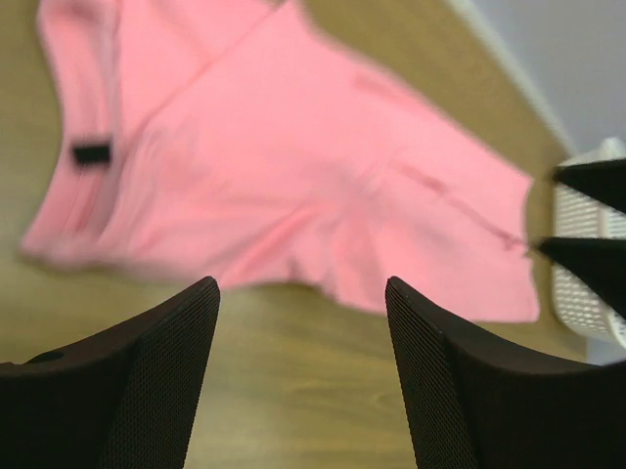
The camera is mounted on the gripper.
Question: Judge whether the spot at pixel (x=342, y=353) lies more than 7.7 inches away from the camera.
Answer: yes

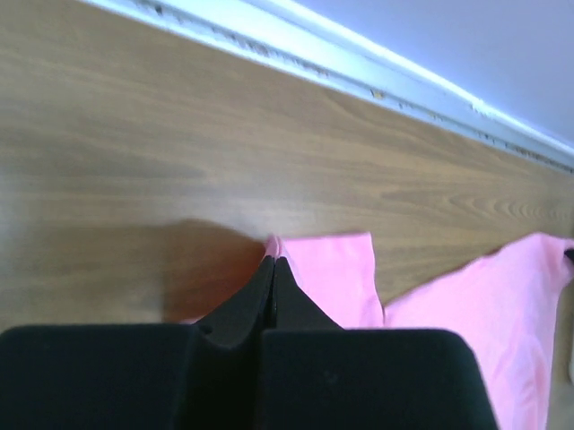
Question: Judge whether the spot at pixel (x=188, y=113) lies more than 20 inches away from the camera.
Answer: no

